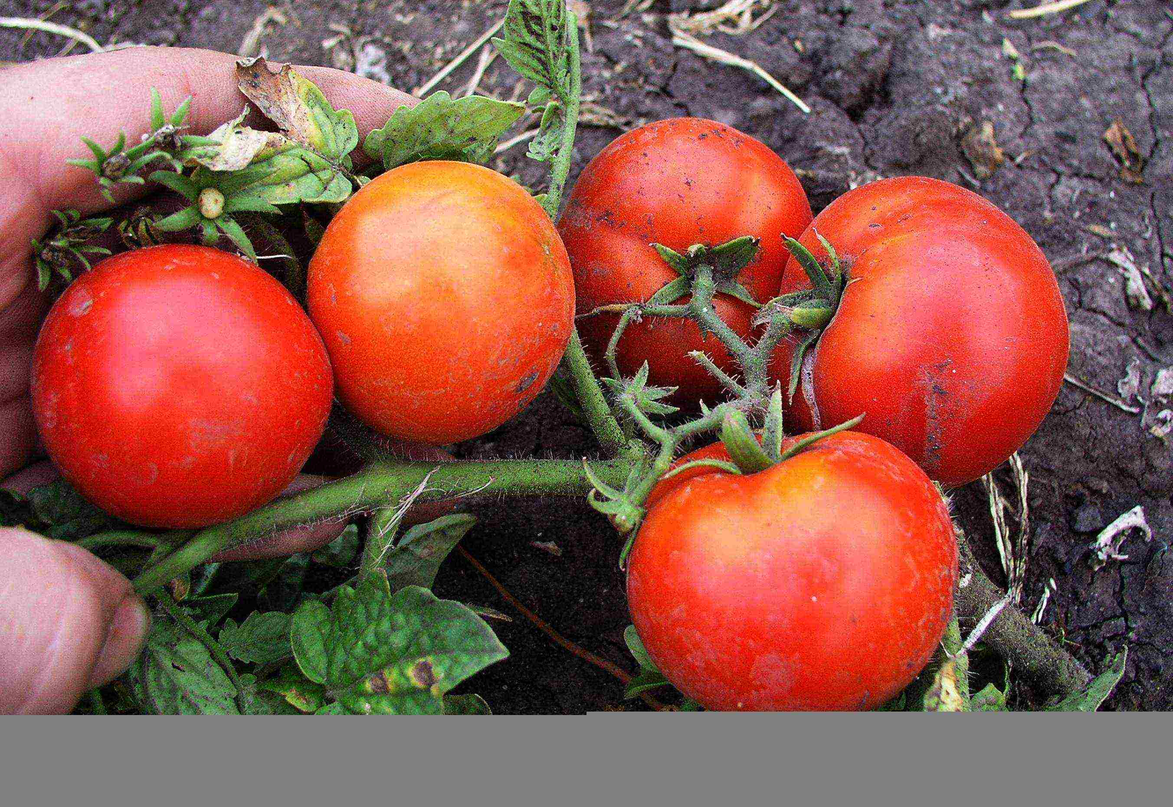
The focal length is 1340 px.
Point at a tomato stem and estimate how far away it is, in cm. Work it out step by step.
Pixel: (381, 493)
Opposite edges: (135, 581), (635, 461)
Apparent span = √((635 − 135)² + (581 − 461)²) = 514 px
True span ≈ 10.9 cm
Distance from the camera = focal length × true span / apparent span = 1340 × 10.9 / 514 = 28.4 cm
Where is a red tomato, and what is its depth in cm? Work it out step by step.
Pixel: (794, 579)
Opposite edges: (632, 610), (956, 547)
Apparent span = √((956 − 632)² + (610 − 547)²) = 330 px
True span ≈ 6.0 cm
Distance from the camera = focal length × true span / apparent span = 1340 × 6.0 / 330 = 24.4 cm
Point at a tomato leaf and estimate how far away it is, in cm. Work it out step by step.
Pixel: (392, 646)
Opposite edges: (293, 644), (507, 651)
Apparent span = √((507 − 293)² + (651 − 644)²) = 214 px
True span ≈ 4.3 cm
Distance from the camera = focal length × true span / apparent span = 1340 × 4.3 / 214 = 26.9 cm
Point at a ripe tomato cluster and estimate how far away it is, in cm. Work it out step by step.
Pixel: (503, 323)
Opposite edges: (39, 337), (1038, 421)
Apparent span = √((1038 − 39)² + (421 − 337)²) = 1003 px
True span ≈ 19.3 cm
Distance from the camera = focal length × true span / apparent span = 1340 × 19.3 / 1003 = 25.8 cm
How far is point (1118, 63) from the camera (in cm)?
41.0
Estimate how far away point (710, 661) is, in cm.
24.7
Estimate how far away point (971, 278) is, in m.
0.269
